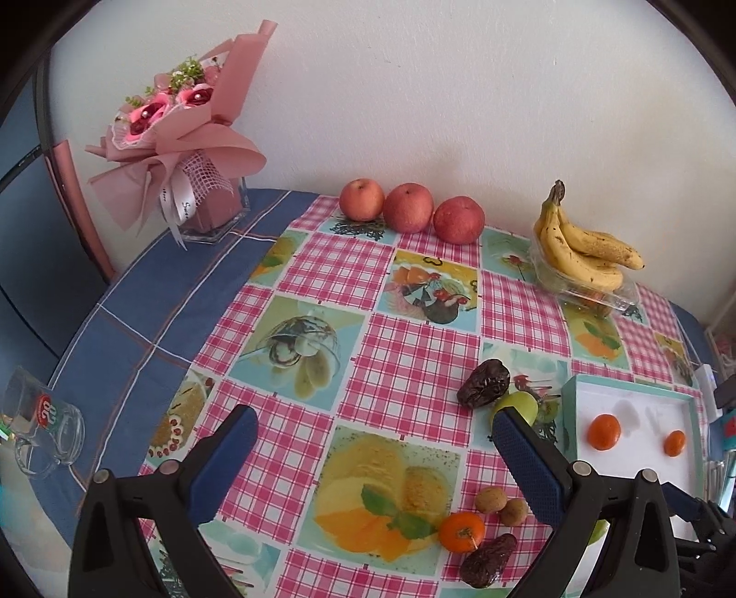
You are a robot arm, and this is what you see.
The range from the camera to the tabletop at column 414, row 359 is 28.0cm.
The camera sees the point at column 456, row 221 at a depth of 36.6cm.
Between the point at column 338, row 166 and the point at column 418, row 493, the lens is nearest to the point at column 418, row 493.
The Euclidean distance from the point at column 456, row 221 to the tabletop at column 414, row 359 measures 21.3cm.
